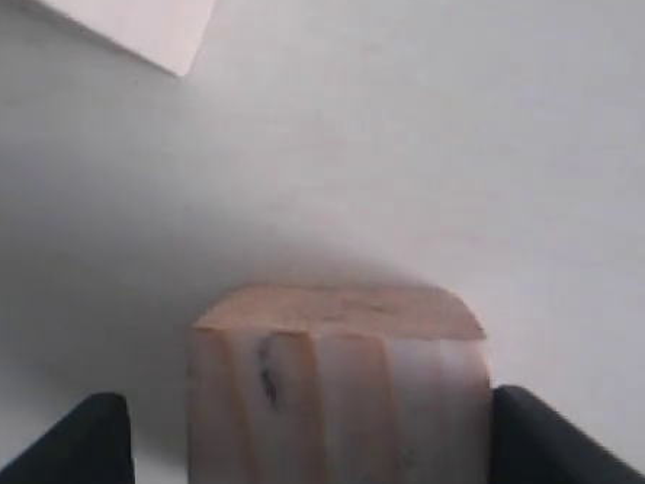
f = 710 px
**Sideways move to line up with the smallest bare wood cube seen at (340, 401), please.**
0.5 cm right

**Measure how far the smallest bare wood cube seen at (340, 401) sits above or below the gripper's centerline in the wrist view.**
0.9 cm up

